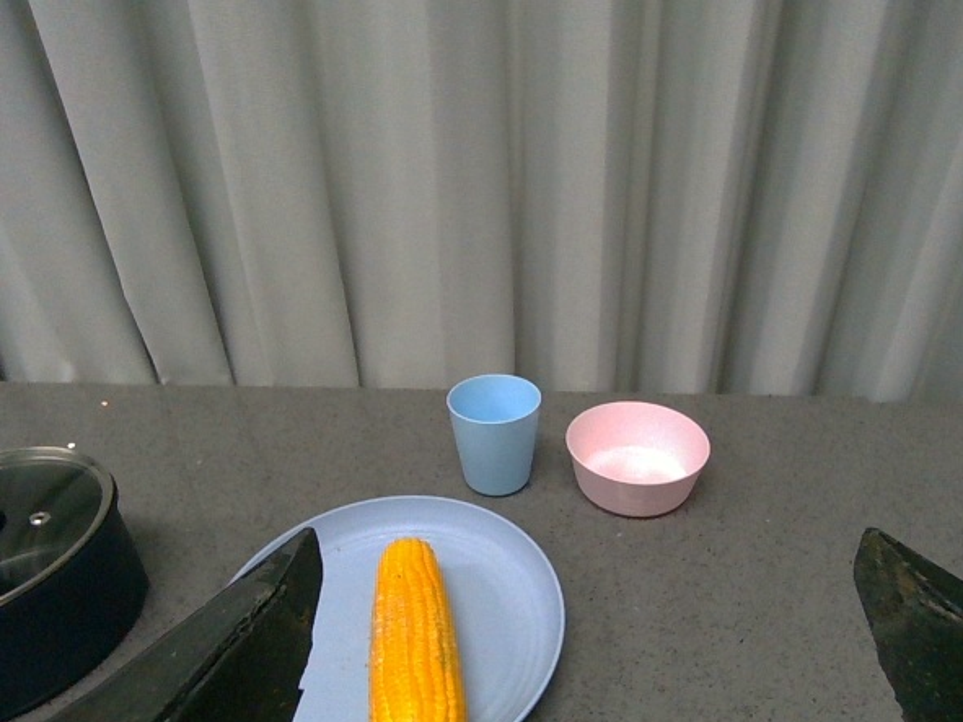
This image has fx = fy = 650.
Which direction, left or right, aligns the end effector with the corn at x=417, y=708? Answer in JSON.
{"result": "left"}

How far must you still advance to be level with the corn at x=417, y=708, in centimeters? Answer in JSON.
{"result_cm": 13.1}

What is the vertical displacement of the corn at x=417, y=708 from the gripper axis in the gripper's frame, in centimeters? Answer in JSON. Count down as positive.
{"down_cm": 23.2}

